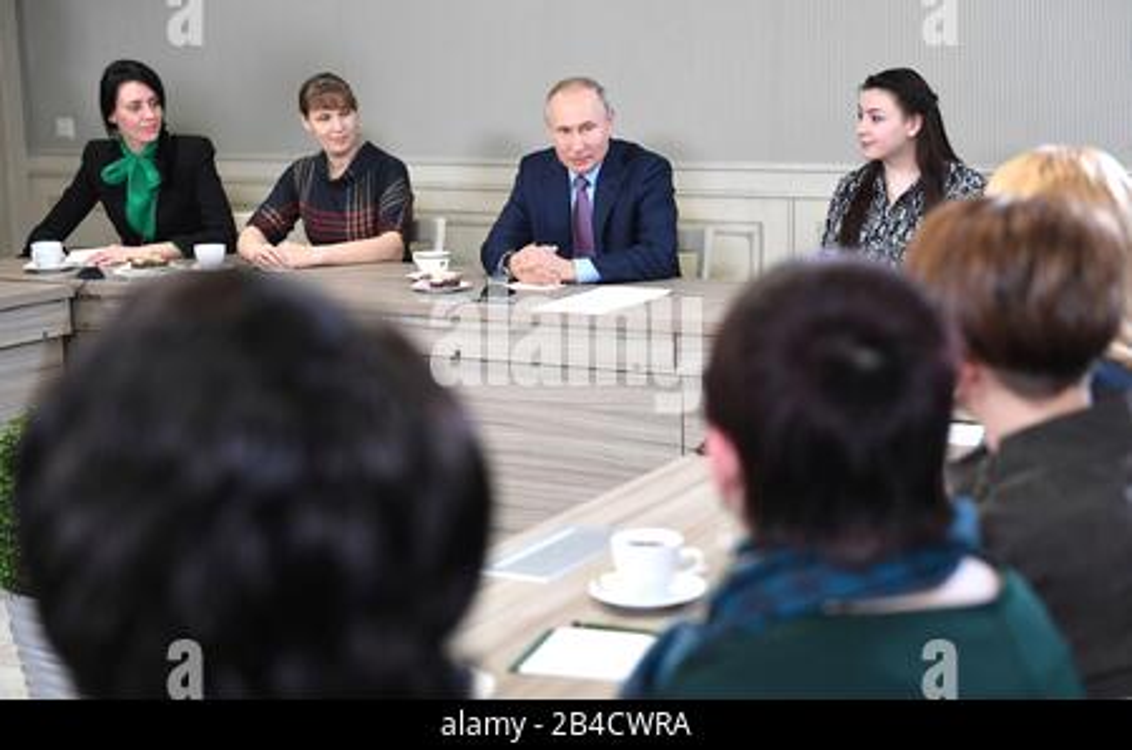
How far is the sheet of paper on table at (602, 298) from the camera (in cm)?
357.2
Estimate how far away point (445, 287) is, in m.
3.756
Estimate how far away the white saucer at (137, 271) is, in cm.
415.6
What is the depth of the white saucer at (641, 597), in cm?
161.4
